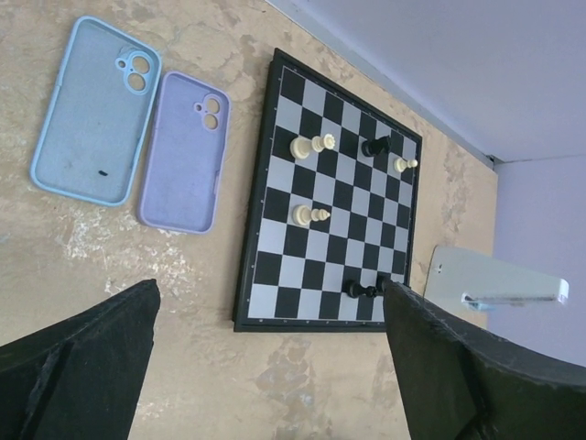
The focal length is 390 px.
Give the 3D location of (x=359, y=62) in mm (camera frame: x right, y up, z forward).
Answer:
(99, 233, 586)

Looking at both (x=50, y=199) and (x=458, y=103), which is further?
(x=458, y=103)

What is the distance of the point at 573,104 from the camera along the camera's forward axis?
0.64 meters

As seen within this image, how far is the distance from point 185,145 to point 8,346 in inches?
12.68

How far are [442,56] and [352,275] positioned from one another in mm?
340

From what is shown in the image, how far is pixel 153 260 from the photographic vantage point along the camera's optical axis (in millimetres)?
368

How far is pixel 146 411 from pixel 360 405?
0.32 meters

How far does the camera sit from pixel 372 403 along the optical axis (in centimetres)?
58.4

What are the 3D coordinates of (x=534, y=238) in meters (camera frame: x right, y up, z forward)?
(0.522, -0.041, 0.846)

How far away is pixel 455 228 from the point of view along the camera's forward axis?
2.518ft

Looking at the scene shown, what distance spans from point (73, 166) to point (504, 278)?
0.61 m

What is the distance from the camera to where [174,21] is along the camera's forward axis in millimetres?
386

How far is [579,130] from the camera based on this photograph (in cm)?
72.2

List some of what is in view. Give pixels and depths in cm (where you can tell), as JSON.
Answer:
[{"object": "chessboard", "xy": [329, 202]}, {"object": "purple case", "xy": [183, 153], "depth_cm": 38.6}, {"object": "blue case", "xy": [95, 110], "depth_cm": 33.4}]

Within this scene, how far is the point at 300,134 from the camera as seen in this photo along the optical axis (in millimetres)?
468

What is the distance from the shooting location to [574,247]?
2.587 ft

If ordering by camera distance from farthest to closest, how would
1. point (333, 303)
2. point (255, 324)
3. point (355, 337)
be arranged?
1. point (355, 337)
2. point (333, 303)
3. point (255, 324)

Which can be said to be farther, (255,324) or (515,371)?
(255,324)
